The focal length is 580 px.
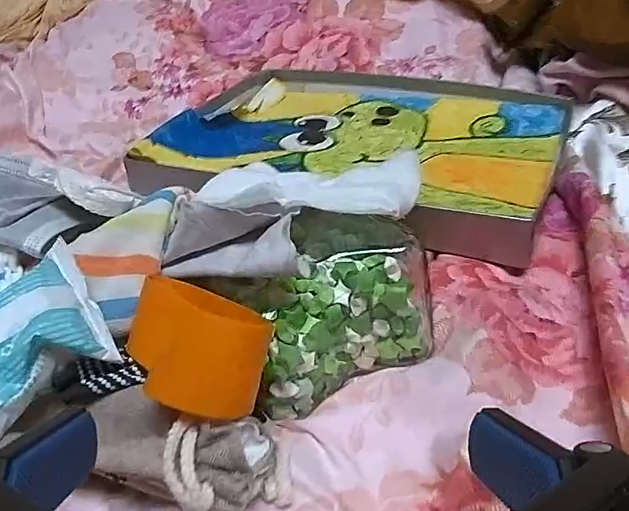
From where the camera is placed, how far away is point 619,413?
228 mm

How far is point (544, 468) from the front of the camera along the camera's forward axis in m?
0.095

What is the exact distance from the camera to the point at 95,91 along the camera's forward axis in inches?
26.33

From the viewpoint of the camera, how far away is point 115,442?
0.227 m

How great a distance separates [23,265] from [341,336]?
184mm

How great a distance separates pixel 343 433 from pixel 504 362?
90 millimetres

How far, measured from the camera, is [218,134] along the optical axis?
1.915 feet

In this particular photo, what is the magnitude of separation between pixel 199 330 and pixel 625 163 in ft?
1.265

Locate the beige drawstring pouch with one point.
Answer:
[225, 465]

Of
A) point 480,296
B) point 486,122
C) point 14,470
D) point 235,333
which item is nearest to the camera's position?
point 14,470

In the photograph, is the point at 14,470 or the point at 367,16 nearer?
the point at 14,470

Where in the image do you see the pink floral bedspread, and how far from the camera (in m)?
[512, 355], 0.291 m

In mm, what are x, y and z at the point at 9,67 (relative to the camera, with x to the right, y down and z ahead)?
(-383, -243, 642)

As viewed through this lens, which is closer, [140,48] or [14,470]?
[14,470]

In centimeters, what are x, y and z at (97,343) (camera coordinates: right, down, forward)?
(-10.4, 4.2, 26.4)

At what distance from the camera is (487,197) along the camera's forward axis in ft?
1.436

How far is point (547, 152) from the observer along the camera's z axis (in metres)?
0.495

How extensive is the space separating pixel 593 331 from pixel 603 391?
47 mm

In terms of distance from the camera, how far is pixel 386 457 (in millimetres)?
265
